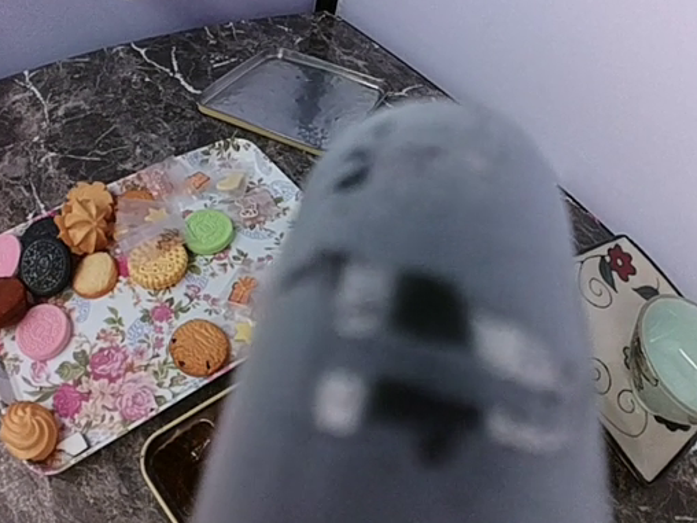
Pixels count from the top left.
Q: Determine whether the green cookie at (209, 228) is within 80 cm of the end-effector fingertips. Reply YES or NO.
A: YES.
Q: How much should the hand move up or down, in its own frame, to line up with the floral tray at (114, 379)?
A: Down: 9.9 cm.
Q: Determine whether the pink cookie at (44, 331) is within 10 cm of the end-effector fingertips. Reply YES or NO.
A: NO.
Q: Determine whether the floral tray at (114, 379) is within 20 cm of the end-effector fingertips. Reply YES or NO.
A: NO.
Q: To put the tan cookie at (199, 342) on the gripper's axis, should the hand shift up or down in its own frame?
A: Down.
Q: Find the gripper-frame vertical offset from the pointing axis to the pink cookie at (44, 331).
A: Down: 7.0 cm.
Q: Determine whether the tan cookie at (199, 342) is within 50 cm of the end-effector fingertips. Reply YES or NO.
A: YES.
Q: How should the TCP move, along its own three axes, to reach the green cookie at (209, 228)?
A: Left: 16.7 cm, down: 4.5 cm, forward: 26.9 cm.
